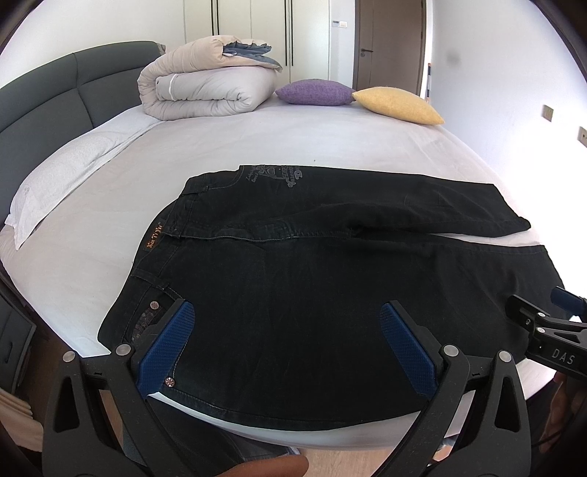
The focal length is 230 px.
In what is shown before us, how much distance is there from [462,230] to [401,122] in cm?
81.4

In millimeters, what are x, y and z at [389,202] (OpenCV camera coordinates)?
(178, -68, 372)

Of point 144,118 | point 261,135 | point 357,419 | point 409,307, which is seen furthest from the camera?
point 144,118

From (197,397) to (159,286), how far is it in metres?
0.155

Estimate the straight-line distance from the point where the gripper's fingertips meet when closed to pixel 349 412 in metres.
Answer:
0.155

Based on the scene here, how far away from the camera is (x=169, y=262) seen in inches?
11.78

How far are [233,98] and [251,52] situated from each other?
43.5cm

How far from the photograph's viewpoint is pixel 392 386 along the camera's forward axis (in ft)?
0.602

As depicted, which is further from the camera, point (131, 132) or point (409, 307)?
point (131, 132)

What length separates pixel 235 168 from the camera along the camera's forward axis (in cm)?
56.0

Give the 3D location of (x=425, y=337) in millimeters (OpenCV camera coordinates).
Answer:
(57, 40, 76)

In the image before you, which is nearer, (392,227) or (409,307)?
(409,307)

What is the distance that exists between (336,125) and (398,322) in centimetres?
88.5

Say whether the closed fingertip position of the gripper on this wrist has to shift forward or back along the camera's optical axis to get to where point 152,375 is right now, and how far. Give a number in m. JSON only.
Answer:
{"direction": "back", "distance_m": 0.067}

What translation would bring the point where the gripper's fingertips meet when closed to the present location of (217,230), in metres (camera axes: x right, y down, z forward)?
(-0.114, -0.051, 0.215)

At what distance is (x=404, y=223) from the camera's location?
0.345 m

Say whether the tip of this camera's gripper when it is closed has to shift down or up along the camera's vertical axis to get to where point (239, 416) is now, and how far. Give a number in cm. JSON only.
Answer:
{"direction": "down", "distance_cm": 14.2}

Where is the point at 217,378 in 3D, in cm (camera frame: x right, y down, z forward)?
(-7.6, 14.5, 19.7)

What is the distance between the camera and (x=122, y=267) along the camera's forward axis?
0.326 meters

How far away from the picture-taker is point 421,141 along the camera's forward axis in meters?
0.734

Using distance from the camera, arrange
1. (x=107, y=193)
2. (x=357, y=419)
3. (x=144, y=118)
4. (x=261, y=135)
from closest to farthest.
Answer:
(x=357, y=419), (x=107, y=193), (x=261, y=135), (x=144, y=118)

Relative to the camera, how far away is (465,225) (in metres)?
0.339

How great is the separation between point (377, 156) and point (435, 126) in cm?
69.8

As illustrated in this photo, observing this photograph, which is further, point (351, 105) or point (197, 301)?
point (351, 105)

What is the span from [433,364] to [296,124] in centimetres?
90.8

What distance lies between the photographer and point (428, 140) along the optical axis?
0.743 metres

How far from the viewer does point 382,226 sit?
34.5cm
